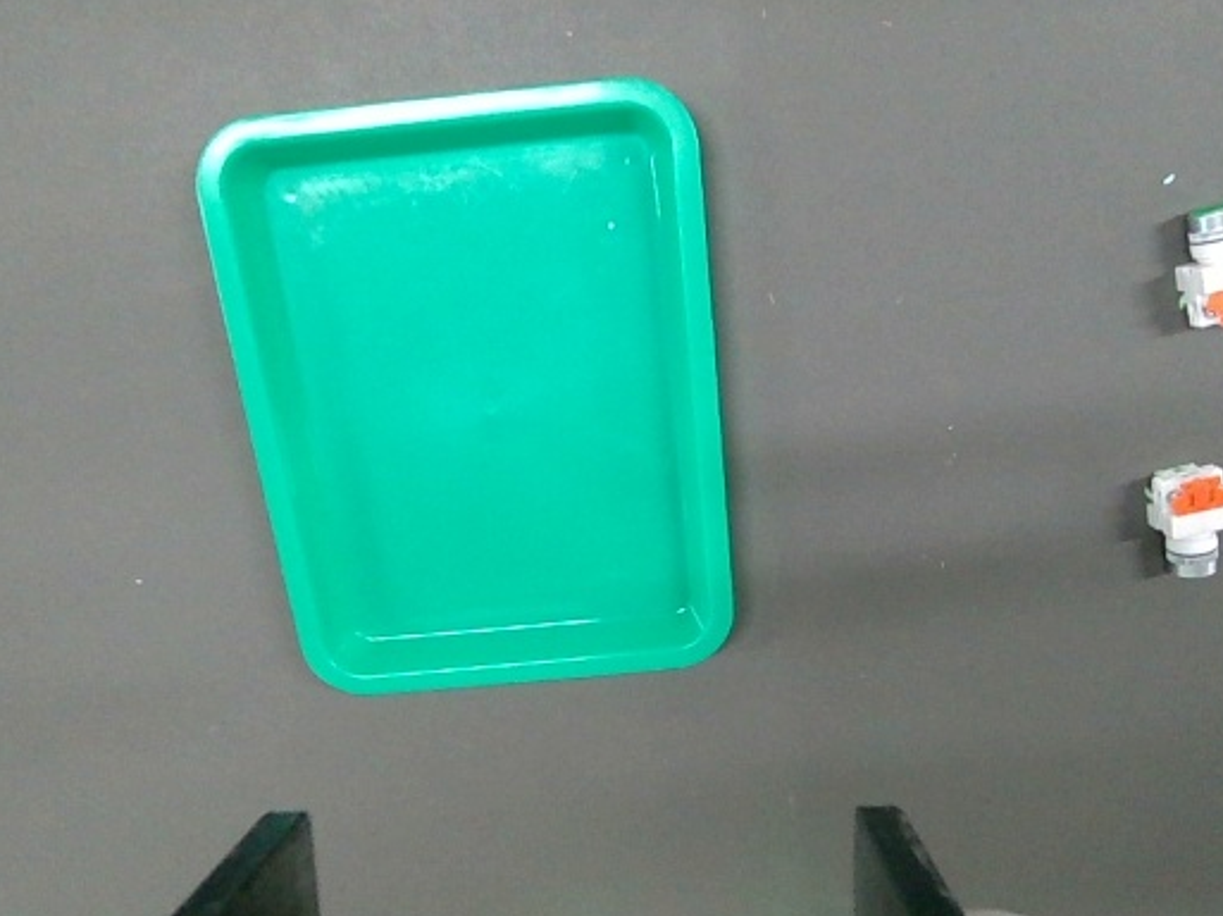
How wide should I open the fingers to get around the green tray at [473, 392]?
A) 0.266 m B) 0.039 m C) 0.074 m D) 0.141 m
A

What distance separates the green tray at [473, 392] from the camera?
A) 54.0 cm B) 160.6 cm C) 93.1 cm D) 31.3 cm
A

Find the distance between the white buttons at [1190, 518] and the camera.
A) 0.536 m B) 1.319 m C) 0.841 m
A

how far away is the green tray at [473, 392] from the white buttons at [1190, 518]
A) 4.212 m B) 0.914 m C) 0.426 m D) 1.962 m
C

